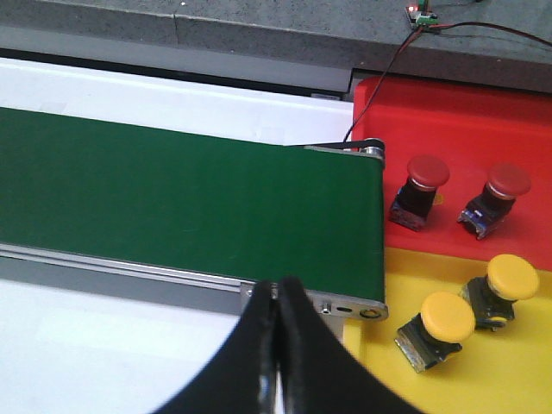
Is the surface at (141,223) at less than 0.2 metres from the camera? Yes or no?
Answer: No.
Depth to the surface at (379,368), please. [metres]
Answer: 0.350 metres.
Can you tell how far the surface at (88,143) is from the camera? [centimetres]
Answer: 40.7 centimetres.
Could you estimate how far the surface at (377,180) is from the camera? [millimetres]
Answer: 389 millimetres.
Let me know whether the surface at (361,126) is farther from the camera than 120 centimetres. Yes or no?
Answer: No.
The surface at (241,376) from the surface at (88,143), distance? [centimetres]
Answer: 38.9 centimetres.
